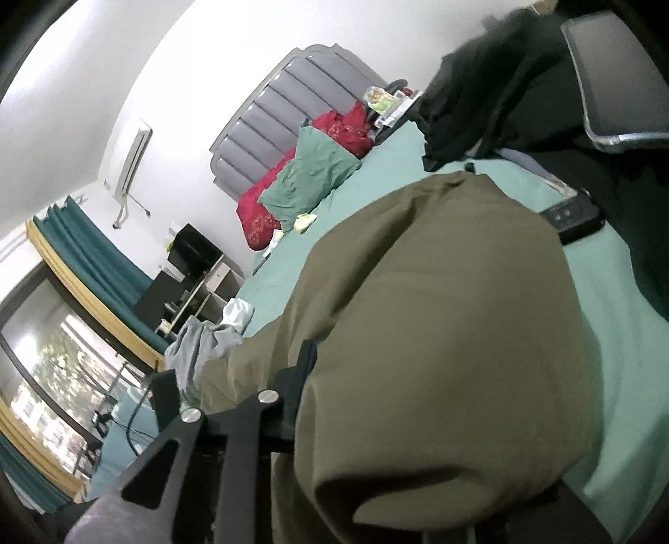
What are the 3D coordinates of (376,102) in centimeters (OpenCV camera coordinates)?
(19.8, -94.0, 112.6)

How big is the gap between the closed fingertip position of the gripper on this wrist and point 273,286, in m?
0.725

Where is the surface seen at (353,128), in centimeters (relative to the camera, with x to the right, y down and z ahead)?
(7.7, -78.3, 117.1)

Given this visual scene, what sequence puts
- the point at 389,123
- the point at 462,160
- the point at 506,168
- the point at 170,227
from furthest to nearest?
1. the point at 170,227
2. the point at 389,123
3. the point at 462,160
4. the point at 506,168

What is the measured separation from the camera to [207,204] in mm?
1957

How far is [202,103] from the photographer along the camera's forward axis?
1477 millimetres

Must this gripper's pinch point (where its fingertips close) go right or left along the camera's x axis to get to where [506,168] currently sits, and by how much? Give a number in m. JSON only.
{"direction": "right", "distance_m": 0.223}

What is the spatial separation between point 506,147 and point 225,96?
2028mm

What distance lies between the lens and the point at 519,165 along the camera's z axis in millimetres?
247

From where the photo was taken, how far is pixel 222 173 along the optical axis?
1.787 meters

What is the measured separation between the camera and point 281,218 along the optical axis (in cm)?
139.8

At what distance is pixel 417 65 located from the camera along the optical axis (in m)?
1.352

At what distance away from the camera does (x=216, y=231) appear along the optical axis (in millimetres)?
2089

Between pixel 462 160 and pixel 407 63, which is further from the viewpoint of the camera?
pixel 407 63

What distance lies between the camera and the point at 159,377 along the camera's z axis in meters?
0.197

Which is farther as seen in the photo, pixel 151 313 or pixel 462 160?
pixel 151 313

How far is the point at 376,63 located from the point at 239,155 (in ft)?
4.089

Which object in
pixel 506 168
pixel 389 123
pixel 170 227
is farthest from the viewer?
pixel 170 227

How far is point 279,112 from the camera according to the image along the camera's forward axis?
1.542 m

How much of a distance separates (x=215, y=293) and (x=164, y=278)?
514 mm

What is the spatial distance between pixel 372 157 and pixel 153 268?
7.355ft

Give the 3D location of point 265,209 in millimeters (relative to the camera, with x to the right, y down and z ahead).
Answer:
(-455, -444, 1537)

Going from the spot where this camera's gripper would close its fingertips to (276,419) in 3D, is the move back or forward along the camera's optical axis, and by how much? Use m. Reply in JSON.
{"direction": "back", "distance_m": 0.059}

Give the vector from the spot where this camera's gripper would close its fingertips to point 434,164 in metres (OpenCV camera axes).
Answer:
(0.179, -0.254, 0.299)

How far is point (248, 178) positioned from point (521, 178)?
194.5 centimetres

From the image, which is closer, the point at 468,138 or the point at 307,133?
the point at 468,138

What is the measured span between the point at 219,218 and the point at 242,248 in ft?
1.140
